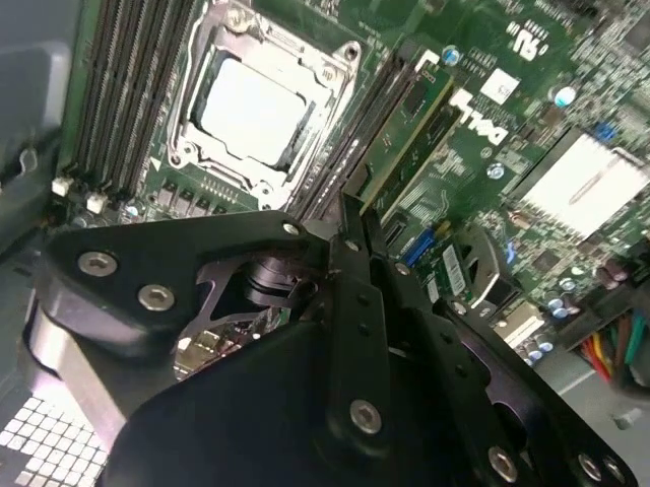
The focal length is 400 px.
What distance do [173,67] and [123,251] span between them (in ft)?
0.49

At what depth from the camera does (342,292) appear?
93mm

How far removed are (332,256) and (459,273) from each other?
8.6 centimetres

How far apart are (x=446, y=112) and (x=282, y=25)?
0.269 feet

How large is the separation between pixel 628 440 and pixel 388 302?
181 mm

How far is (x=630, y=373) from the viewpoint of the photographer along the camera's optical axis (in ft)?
0.67

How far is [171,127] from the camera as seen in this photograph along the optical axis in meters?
0.21

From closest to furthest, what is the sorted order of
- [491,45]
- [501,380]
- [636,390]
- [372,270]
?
[501,380]
[372,270]
[491,45]
[636,390]

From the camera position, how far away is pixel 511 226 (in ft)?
0.73

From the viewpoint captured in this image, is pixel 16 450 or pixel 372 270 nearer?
pixel 372 270

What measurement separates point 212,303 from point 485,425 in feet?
0.21

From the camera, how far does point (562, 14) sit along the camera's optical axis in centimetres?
16.7

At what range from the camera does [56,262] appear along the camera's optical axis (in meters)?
0.07

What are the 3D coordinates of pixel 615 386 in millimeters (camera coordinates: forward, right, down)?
(206, 152, 75)

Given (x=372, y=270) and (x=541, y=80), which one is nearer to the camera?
(x=372, y=270)

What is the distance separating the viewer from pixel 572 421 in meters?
0.09

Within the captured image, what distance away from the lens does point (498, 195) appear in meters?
0.21

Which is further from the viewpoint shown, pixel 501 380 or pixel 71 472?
pixel 71 472

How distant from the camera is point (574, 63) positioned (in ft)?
0.58

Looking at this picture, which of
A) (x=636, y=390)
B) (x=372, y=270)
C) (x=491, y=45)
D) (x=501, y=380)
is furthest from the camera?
(x=636, y=390)

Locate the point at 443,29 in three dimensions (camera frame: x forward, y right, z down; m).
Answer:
(0.174, 0.052, -0.092)

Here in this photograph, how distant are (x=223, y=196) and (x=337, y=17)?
111 millimetres

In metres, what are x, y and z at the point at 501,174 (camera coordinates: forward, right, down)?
(0.204, 0.090, -0.034)
